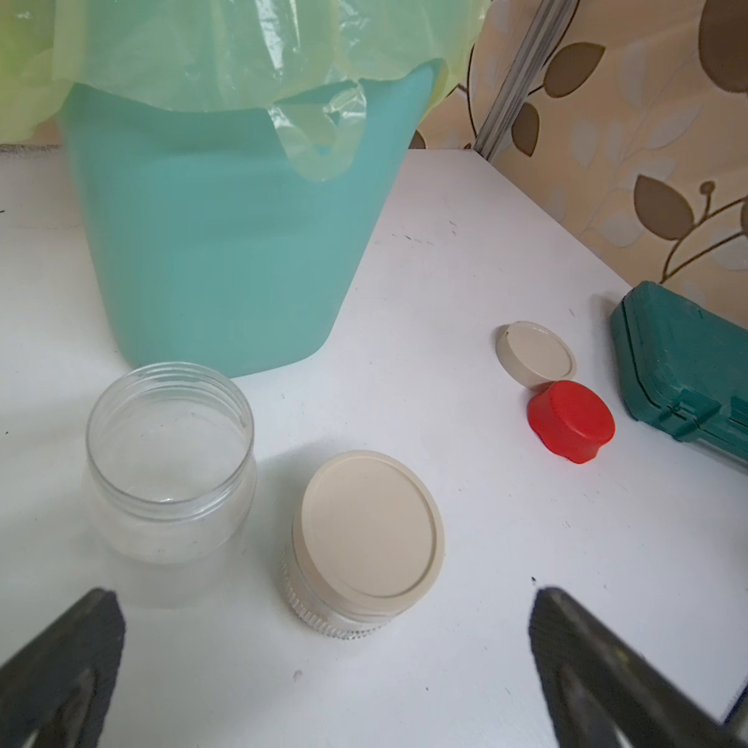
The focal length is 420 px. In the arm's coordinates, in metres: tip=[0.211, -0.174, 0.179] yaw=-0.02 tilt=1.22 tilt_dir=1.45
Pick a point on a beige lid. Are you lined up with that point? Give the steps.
Beige lid: pixel (369, 527)
Where the gripper would land if lowered straight down: (238, 702)
Gap right in the image ≈ 0.050 m
Gap up in the image ≈ 0.063 m
Image right, in the arm's axes = (cos(yaw), sin(yaw)) = (cos(-0.02), sin(-0.02)) = (1.000, -0.020)
Image up, in the arm's axes = (-sin(yaw), cos(yaw)) = (0.020, 1.000)
Move = gap right · image right + gap up · image up = 0.050 · (1.000, -0.020) + 0.063 · (0.020, 1.000) = (0.051, 0.062) m
Target = tip + move = (0.211, -0.174) + (0.051, 0.062) = (0.262, -0.112) m
Distance to move = √(0.051² + 0.062²) = 0.080 m
Lined up (within 0.02 m)? 0.080 ≥ 0.02, so no
